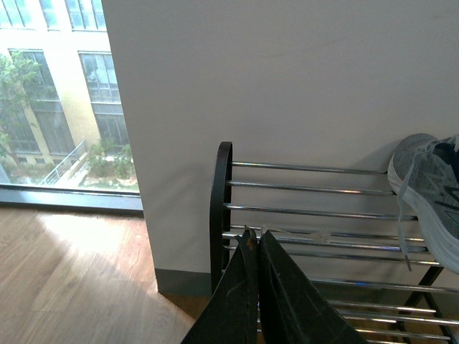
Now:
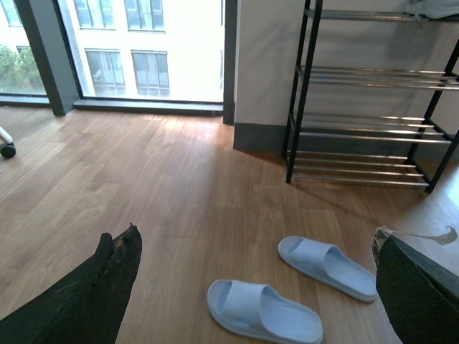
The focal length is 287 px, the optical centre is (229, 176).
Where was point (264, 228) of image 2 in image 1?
hidden
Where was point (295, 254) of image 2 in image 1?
hidden
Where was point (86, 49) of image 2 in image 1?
[81, 53]
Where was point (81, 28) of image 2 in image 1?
[76, 31]
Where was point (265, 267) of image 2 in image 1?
hidden
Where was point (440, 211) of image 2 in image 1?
hidden
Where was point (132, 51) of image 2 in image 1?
hidden
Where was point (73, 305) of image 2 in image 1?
on the gripper
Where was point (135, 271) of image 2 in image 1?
on the gripper
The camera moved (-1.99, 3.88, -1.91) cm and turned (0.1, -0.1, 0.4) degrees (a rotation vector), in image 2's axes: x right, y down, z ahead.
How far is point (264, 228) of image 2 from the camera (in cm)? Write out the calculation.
Same point in image 1: hidden, so can't triangulate
Depth ≈ 80.4 cm
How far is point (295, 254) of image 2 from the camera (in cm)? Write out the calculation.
Same point in image 1: hidden, so can't triangulate
Depth ≈ 70.0 cm
